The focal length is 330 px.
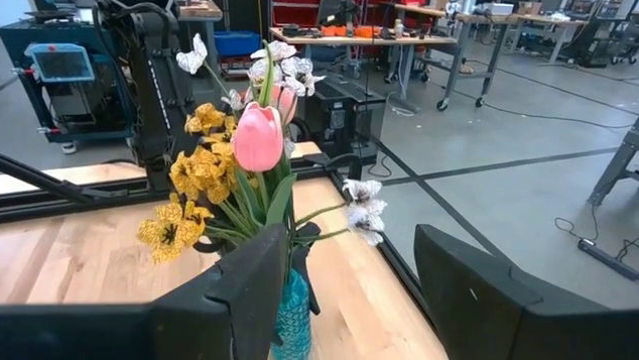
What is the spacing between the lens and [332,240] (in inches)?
23.48

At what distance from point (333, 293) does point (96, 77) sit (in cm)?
261.6

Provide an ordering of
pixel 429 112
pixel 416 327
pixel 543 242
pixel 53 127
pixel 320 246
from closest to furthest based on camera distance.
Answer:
pixel 416 327 → pixel 320 246 → pixel 543 242 → pixel 53 127 → pixel 429 112

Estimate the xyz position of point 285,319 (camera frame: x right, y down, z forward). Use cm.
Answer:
(-3.6, 14.9, 34.6)

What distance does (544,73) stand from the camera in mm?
5332

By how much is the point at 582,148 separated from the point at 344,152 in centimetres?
243.4

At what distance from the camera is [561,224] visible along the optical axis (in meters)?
2.108

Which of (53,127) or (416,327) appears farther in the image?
(53,127)

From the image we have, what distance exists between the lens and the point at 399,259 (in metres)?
0.536

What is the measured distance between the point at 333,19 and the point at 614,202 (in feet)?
9.437

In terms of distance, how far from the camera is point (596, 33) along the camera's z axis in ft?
17.205

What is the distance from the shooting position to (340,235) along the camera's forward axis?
608mm

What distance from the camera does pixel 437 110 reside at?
378.9 cm

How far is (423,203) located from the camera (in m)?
2.214

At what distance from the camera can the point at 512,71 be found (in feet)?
17.401

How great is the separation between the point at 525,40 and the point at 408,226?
5.669 metres

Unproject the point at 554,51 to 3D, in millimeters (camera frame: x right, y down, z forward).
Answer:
(3979, -2163, 5449)

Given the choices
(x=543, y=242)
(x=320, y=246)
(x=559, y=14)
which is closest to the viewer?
(x=320, y=246)

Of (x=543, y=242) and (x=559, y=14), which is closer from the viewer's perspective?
(x=543, y=242)

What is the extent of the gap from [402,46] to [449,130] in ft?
3.692

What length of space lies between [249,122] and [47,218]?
0.628 m

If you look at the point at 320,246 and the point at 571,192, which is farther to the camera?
the point at 571,192

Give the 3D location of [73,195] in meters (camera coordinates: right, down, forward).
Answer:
(-0.464, 0.029, 0.606)
